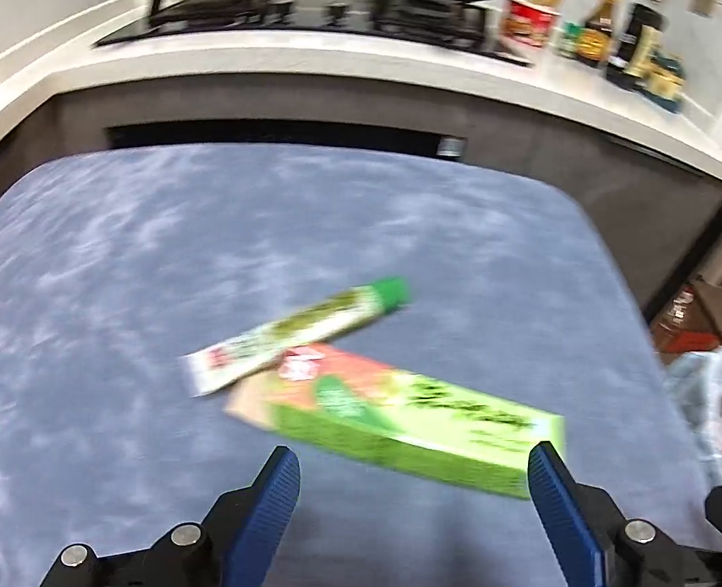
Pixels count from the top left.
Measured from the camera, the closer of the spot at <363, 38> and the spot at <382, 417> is the spot at <382, 417>.
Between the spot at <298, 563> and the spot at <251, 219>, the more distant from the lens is the spot at <251, 219>.
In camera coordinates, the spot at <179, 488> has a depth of 18.2 centimeters.
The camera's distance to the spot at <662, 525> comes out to 17.7 centimeters.
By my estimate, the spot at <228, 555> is 6.8 centimeters from the camera.
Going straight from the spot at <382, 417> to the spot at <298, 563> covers 8.2 centimeters.
